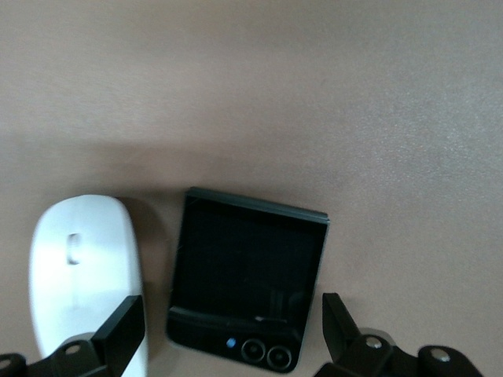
the mouse at (82, 275) L/R	left
gripper-frame offset to the phone at (247, 275) (centimetres; positive means right and down and forward)	(0.8, -2.0, -1.4)
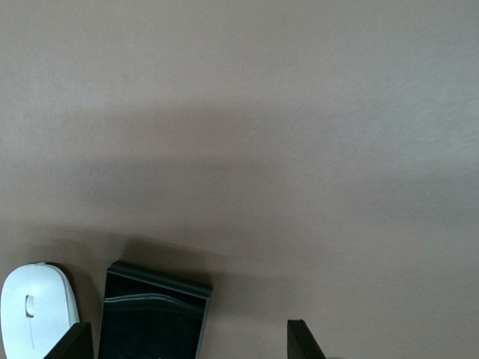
the mouse at (37, 321) L/R	left
gripper-frame offset to the phone at (156, 340) (centimetres; count right and down and forward as positive)	(-2.6, 3.5, 5.2)
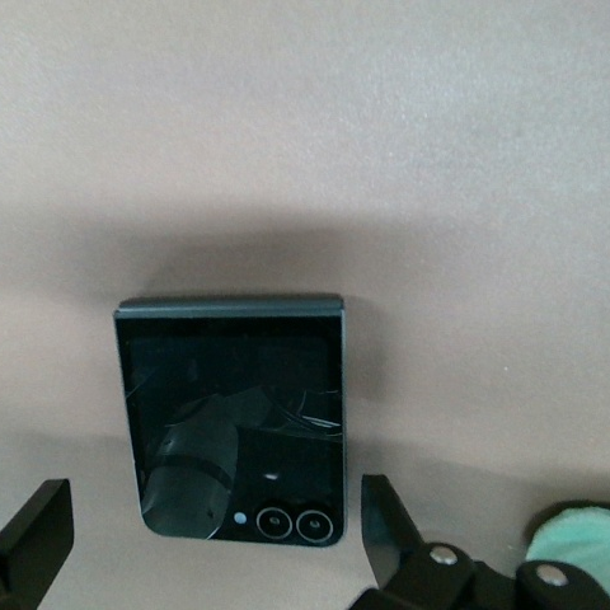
gripper-frame offset to the small black glossy near-square phone at (231, 426) (centimetres; count right and down and forward as positive)	(0.5, -2.3, -0.6)
